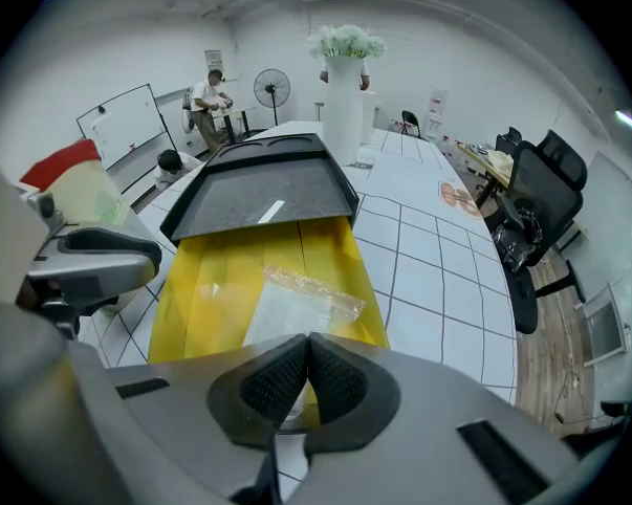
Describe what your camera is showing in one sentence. Your gripper is over a white table with a grid of dark lines, facing a yellow bin that holds a clear plastic bag, with a black tray-like object behind it and people, chairs and a whiteboard around the room.
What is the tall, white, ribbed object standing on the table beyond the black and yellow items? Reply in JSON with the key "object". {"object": "vase"}
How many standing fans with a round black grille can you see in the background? Just one
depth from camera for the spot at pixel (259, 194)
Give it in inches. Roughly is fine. 7 in
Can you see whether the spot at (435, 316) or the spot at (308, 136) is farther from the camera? the spot at (308, 136)
